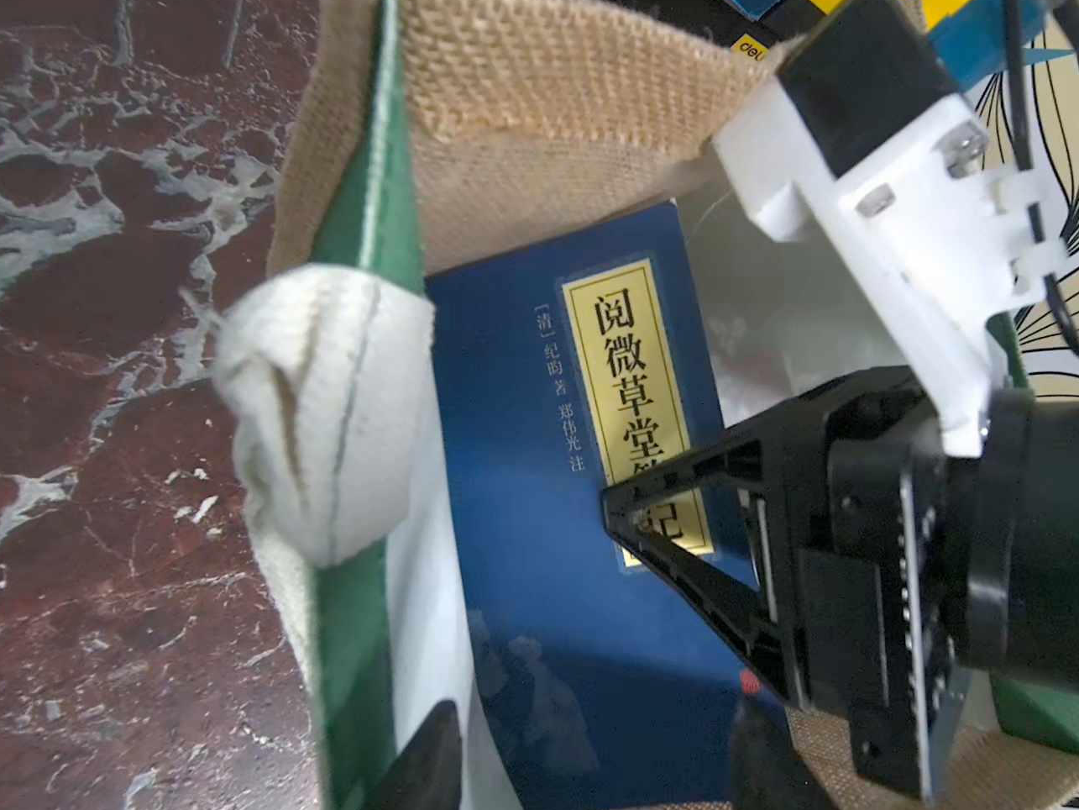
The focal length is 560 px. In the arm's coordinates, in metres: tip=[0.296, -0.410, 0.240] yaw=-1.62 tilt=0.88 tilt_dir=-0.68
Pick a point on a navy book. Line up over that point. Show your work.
Navy book: at (533, 554)
Going straight down, the gripper lands at: (328, 596)
Offset right in the picture ≈ 0.036 m
Offset up in the picture ≈ 0.022 m
Picture right, in the arm's axes = (cos(yaw), sin(yaw)) = (cos(-1.62), sin(-1.62)) = (-0.049, -0.999)
Picture up, in the arm's axes = (-sin(yaw), cos(yaw)) = (0.999, -0.049)
Move = offset right × picture right + offset up × picture up = 0.036 × (-0.049, -0.999) + 0.022 × (0.999, -0.049) = (0.020, -0.037) m
New position = tip + move = (0.296, -0.410) + (0.020, -0.037) = (0.316, -0.447) m
Length of the move = √(0.020² + (-0.037)²) = 0.042 m
Lined up before the move (within 0.02 m)? 0.042 ≥ 0.02, so no
